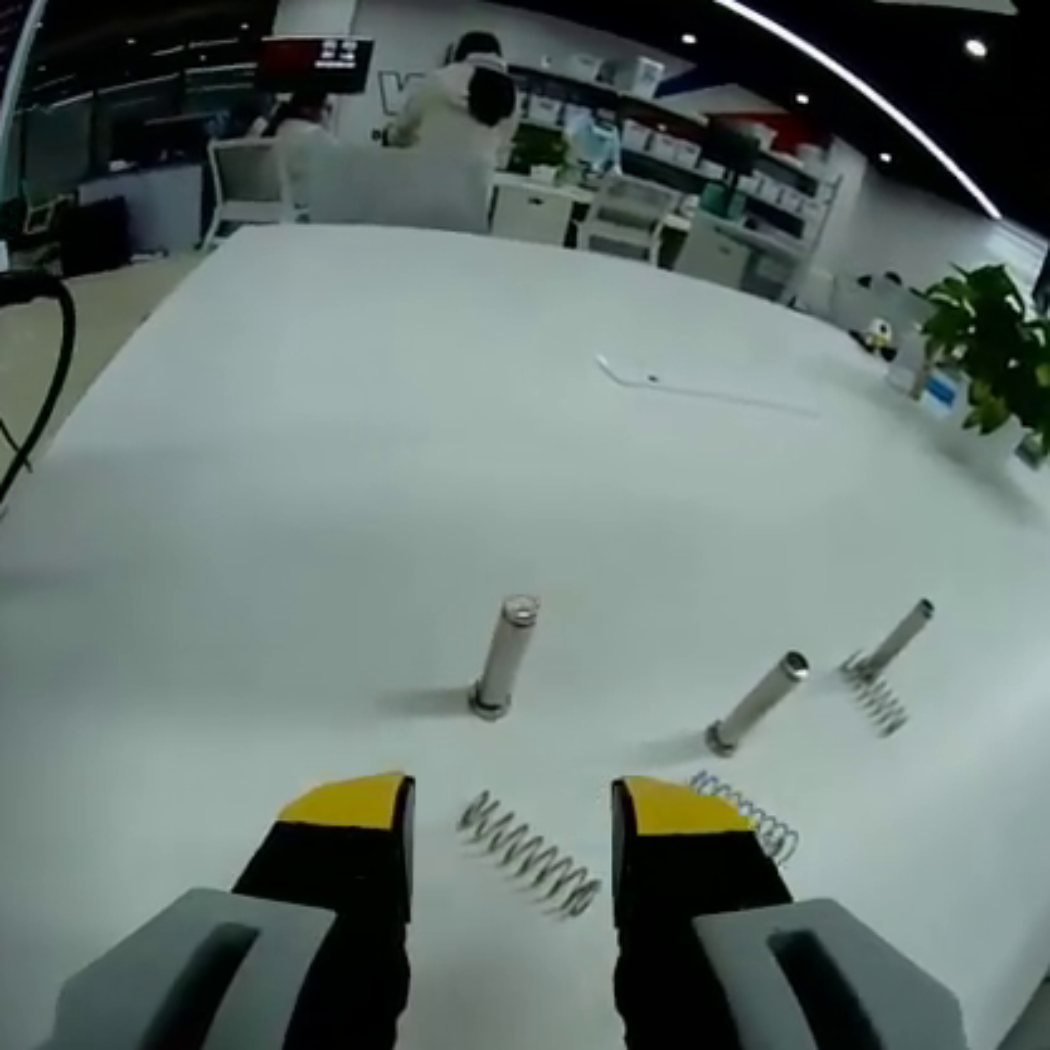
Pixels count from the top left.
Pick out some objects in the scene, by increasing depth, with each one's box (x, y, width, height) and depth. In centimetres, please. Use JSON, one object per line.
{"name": "metal spring", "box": [458, 791, 144, 126], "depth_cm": 15.1}
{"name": "metal spring", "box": [687, 771, 111, 95], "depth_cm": 17.4}
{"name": "metal pin", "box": [468, 594, 71, 126], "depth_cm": 19.0}
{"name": "metal pin", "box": [705, 652, 103, 103], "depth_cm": 20.0}
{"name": "metal pin", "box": [854, 599, 80, 76], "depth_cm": 22.1}
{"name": "metal spring", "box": [841, 657, 65, 81], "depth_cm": 24.0}
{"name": "white chair", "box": [297, 144, 194, 90], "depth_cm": 86.8}
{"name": "white chair", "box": [204, 138, 91, 109], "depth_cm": 159.5}
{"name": "white chair", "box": [491, 186, 83, 61], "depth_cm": 242.8}
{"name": "white chair", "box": [577, 174, 103, 90], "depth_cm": 253.1}
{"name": "green potted plant", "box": [509, 123, 60, 58], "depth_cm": 282.1}

